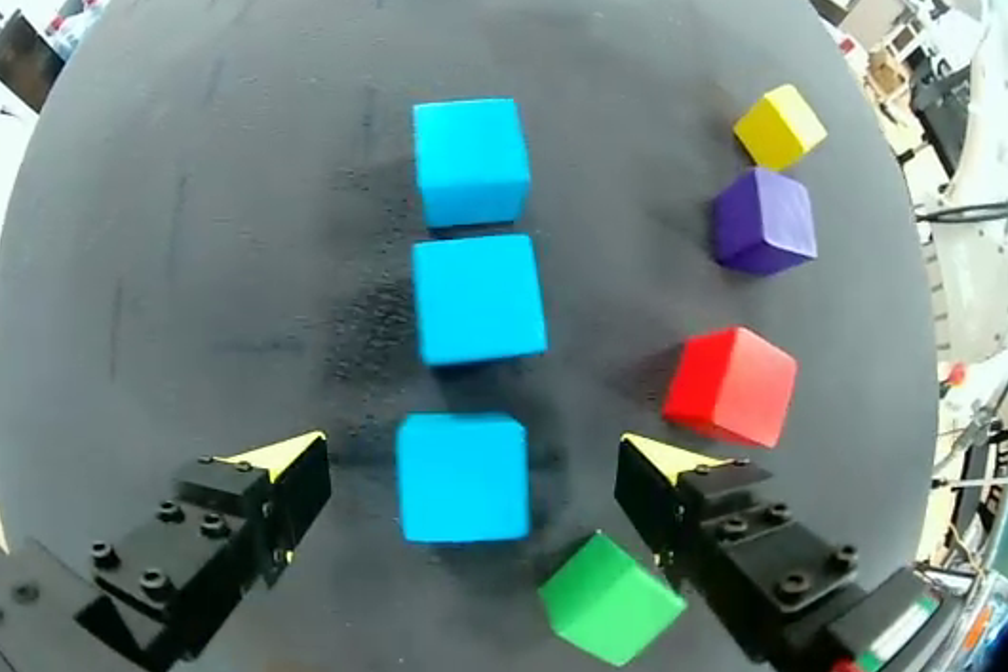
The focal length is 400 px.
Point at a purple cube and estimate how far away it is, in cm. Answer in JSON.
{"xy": [763, 214], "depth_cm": 10.7}
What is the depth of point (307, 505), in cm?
8.5
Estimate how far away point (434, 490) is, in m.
0.09
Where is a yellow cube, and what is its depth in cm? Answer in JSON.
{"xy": [780, 128], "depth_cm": 12.4}
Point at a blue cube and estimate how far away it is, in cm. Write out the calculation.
Pixel: (472, 160)
Edge pixels: (418, 166), (528, 158)
Size in the image = √((528 - 418)² + (166 - 158)²) = 110 px
Actual size ≈ 3.1 cm
Distance = focal length × actual size / size in the image = 400 × 3.1 / 110 = 11.3 cm
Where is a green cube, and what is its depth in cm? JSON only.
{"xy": [607, 608], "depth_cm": 8.1}
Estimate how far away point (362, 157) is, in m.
0.14
